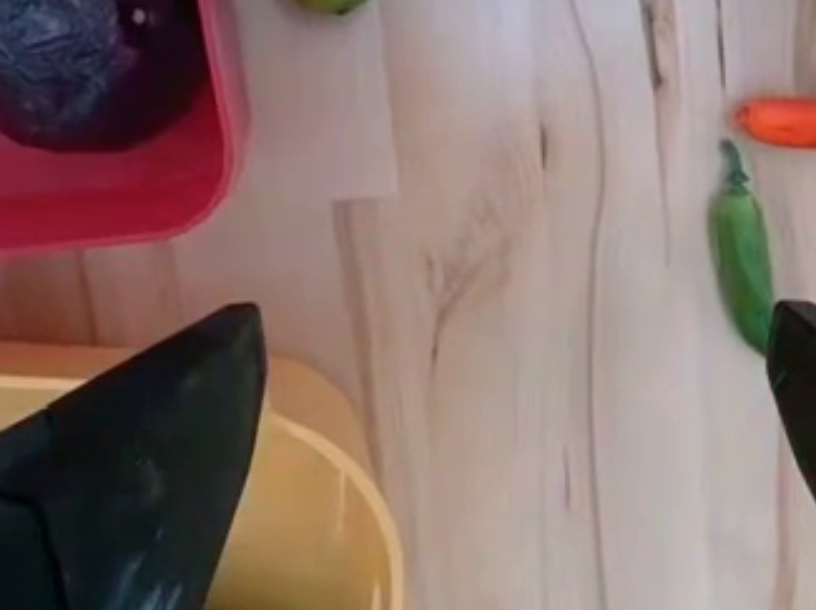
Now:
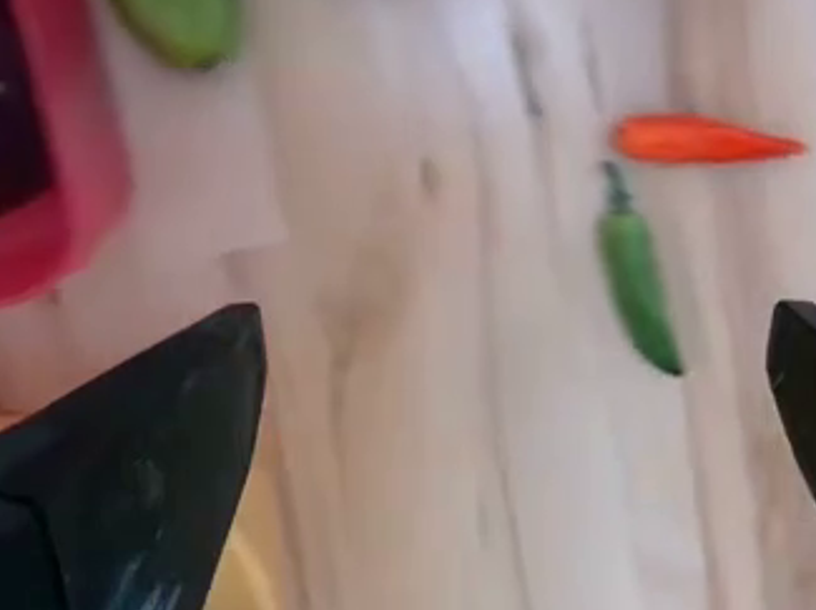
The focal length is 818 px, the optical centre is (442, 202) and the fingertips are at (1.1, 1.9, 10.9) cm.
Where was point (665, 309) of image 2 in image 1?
[768, 294]
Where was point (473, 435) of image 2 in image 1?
[565, 403]
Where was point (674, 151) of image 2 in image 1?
[793, 135]
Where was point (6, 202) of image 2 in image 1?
[138, 134]
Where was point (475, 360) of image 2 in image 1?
[575, 329]
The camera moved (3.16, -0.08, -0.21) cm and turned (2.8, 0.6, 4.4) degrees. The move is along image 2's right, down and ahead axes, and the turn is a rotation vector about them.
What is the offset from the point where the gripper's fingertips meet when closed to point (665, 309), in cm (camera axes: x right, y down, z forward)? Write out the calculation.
Match in image 1: (768, 294)
Lens distortion: small
Without the rotation = (768, 294) rotated by (-2.8, -0.6, -4.4) degrees = (768, 309)
Disparity in x = 768 - 665 = 103 px
Pixels from centre = 768 - 442 = 326 px
Depth = (focal length * move right - pixels from centre * move ahead) / disparity = (818 * 3.16 - 326 * (-0.21)) / 103 = (2584.88 - (-68.46)) / 103 = 2653.34 / 103 = 25.8 cm
Right of the camera = (x - centre x) * depth / focal length = (665 - 442) * 25.8 / 818 = 7.0 cm
Down from the camera = (y - centre y) * depth / focal length = (309 - 202) * 25.8 / 818 = 3.4 cm
Offset = (right, down, depth) - fingertips = (7.0, 3.4, 25.8) - (1.1, 1.9, 10.9) = (5.9, 1.5, 14.9) cm
Would the fingertips close on that exact spot? no
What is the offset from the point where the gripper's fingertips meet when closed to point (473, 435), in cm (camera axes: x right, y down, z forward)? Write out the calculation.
Match in image 1: (565, 403)
Lens distortion: small
Without the rotation = (565, 403) rotated by (-2.8, -0.6, -4.4) degrees = (575, 436)
Disparity in x = 575 - 473 = 102 px
Pixels from centre = 575 - 442 = 133 px
Depth = (focal length * move right - pixels from centre * move ahead) / disparity = (818 * 3.16 - 133 * (-0.21)) / 102 = (2584.88 - (-27.93)) / 102 = 2612.81 / 102 = 25.6 cm
Right of the camera = (x - centre x) * depth / focal length = (473 - 442) * 25.6 / 818 = 1.0 cm
Down from the camera = (y - centre y) * depth / focal length = (435 - 202) * 25.6 / 818 = 7.3 cm
Offset = (right, down, depth) - fingertips = (1.0, 7.3, 25.6) - (1.1, 1.9, 10.9) = (-0.1, 5.4, 14.7) cm
Would the fingertips close on that exact spot? no
